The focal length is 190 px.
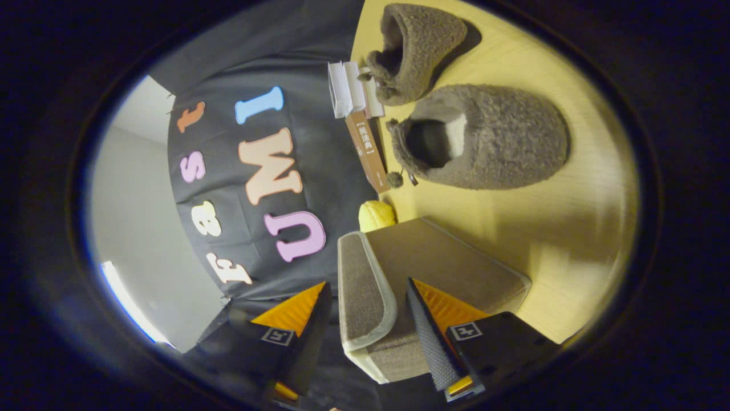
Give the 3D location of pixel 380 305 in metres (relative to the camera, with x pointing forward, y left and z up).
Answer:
(0.132, -0.008, -0.084)

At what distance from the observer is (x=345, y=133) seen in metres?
0.84

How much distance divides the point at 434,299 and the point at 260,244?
3.685ft

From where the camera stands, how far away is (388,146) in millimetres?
468

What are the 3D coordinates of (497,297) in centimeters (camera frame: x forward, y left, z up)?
(10.8, -10.1, -7.6)

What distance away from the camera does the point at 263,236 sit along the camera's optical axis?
0.96 m

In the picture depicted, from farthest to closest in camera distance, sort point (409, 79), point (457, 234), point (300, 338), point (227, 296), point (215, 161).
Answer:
1. point (227, 296)
2. point (215, 161)
3. point (457, 234)
4. point (409, 79)
5. point (300, 338)

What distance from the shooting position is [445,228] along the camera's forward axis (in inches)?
10.45

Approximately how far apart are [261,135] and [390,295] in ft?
3.34

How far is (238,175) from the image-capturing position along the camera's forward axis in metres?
0.83

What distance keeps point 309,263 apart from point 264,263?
0.31 meters

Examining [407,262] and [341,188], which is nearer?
[407,262]

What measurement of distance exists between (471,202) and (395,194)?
0.36m

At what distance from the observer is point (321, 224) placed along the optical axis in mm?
990

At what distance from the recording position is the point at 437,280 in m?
0.15

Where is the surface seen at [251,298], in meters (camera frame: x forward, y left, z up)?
(1.034, 0.878, -0.722)

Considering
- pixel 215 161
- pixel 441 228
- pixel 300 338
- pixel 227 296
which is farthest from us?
pixel 227 296

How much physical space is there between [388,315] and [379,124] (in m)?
0.52

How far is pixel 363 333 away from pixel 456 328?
0.07 meters

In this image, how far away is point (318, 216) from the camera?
3.199 feet

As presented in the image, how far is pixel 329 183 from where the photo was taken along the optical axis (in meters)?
0.93

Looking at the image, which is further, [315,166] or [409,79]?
[315,166]
